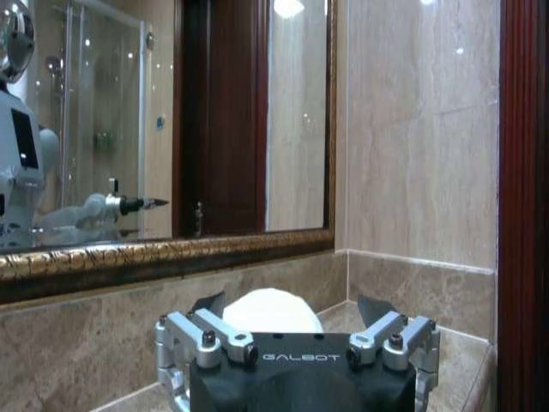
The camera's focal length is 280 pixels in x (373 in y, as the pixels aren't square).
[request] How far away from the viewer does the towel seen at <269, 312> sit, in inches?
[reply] 18.1
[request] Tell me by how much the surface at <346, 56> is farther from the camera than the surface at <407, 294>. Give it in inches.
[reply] 6.5
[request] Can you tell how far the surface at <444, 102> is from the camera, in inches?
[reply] 28.0
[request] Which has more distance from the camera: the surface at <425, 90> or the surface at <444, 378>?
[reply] surface at <425, 90>
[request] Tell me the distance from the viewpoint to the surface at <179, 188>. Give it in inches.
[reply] 63.3
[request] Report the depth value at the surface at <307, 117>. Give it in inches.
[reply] 40.0
